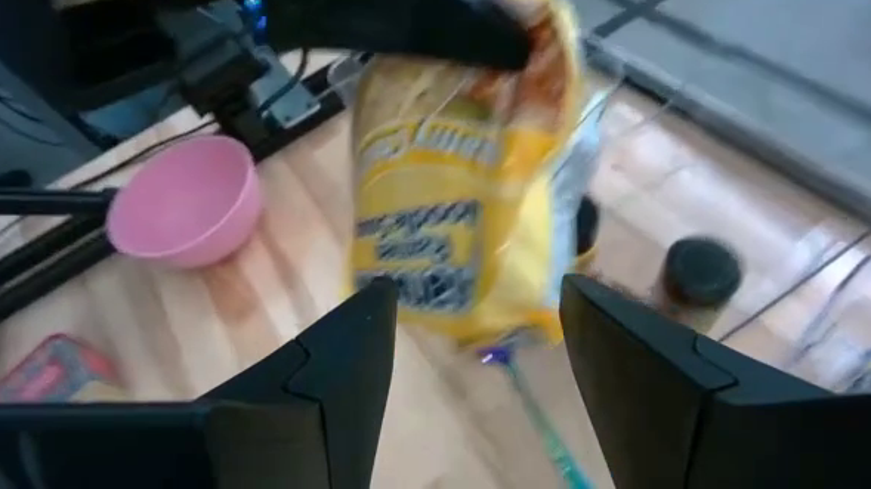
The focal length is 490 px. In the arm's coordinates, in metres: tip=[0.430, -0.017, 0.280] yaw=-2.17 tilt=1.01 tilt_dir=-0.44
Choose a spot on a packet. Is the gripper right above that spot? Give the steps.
Packet: pixel (453, 209)
Going straight down, the gripper lands at: (562, 483)
Error right in the image: about -0.012 m
Error up in the image: about 0.041 m
Image right, in the arm's axes = (cos(yaw), sin(yaw)) = (cos(-2.17), sin(-2.17)) = (-0.564, -0.826)
Image up, in the arm's axes = (-sin(yaw), cos(yaw)) = (0.826, -0.564)
Move = error right * image right + error up * image up = -0.012 * (-0.564, -0.826) + 0.041 * (0.826, -0.564) = (0.041, -0.013) m
Target = tip + move = (0.430, -0.017) + (0.041, -0.013) = (0.471, -0.030) m
Length of the move = sqrt(0.041^2 + (-0.013)^2) = 0.043 m
Lined up (within 0.02 m)? 0.043 >= 0.02, so no
